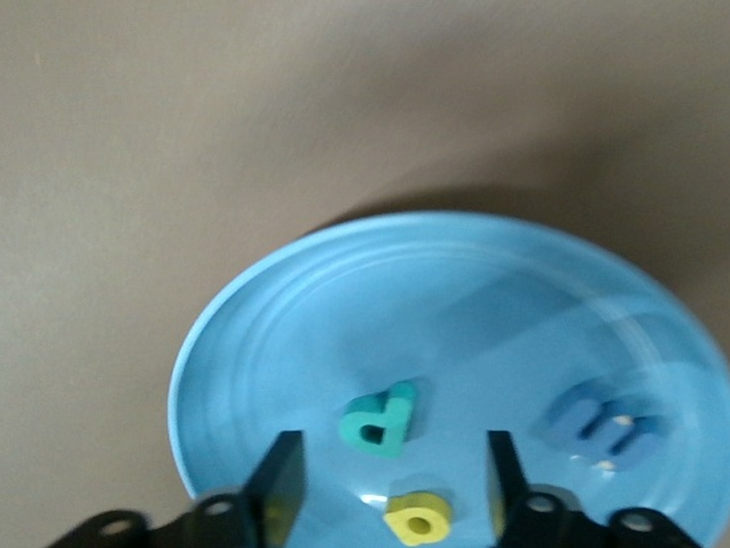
How should the TCP move vertically in its camera image, up or down, to point straight at the blue plate at (464, 297)?
Up.
Is the blue plate at (464, 297) leftward or rightward of the gripper?
Right.
